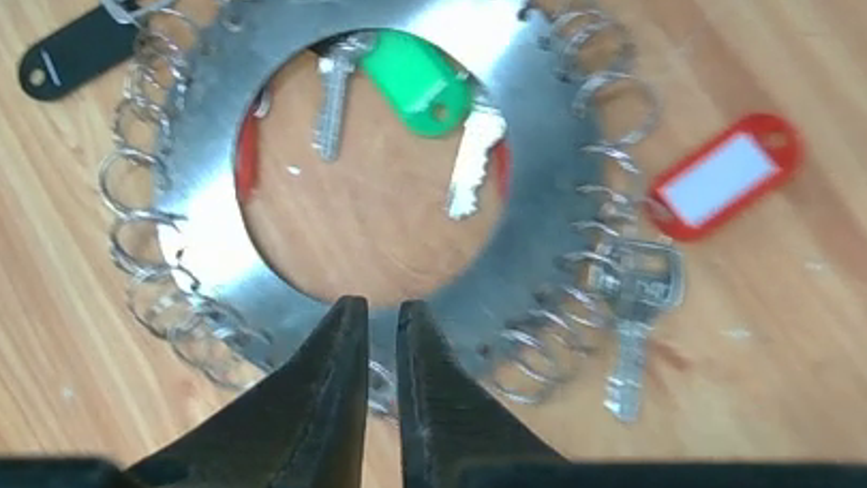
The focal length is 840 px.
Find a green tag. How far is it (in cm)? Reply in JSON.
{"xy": [416, 78], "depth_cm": 25.8}
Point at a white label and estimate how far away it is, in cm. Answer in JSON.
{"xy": [739, 163], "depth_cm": 24.3}
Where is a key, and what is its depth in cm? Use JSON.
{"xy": [482, 131], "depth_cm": 25.6}
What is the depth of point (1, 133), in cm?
28.3
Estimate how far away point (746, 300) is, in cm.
24.2
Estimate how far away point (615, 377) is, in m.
0.245
